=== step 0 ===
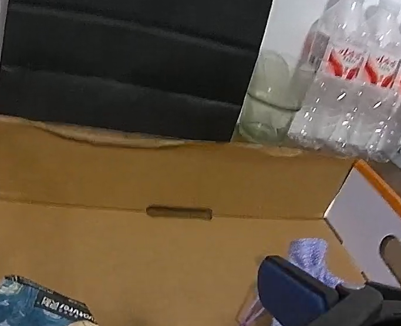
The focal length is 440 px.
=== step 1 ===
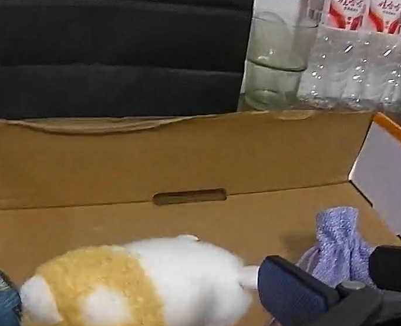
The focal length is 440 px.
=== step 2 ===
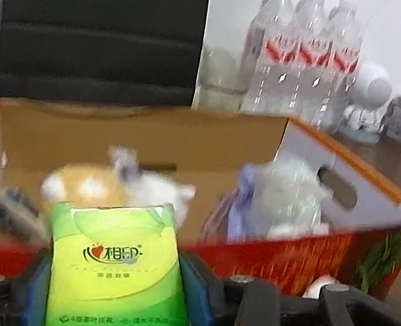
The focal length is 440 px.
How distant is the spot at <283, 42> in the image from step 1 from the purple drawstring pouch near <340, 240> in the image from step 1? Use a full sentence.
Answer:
The Euclidean distance from the purple drawstring pouch near <340, 240> in the image from step 1 to the spot at <283, 42> in the image from step 1 measures 12.0 inches.
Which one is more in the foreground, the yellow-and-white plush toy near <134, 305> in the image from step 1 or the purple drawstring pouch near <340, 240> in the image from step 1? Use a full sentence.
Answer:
Looking at the yellow-and-white plush toy near <134, 305> in the image from step 1 and the purple drawstring pouch near <340, 240> in the image from step 1, the camera sits closer to the yellow-and-white plush toy.
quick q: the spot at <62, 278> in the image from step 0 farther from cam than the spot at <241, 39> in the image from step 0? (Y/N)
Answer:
N
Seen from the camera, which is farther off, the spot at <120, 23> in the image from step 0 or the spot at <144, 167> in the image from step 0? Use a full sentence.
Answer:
Comparing the spot at <144, 167> in the image from step 0 and the spot at <120, 23> in the image from step 0, the more distant object is the spot at <120, 23> in the image from step 0.
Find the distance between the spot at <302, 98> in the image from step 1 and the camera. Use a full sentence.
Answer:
The camera sees the spot at <302, 98> in the image from step 1 at a depth of 21.2 inches.
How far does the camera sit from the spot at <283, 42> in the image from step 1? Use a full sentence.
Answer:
Looking through the camera, the spot at <283, 42> in the image from step 1 is about 19.6 inches away.
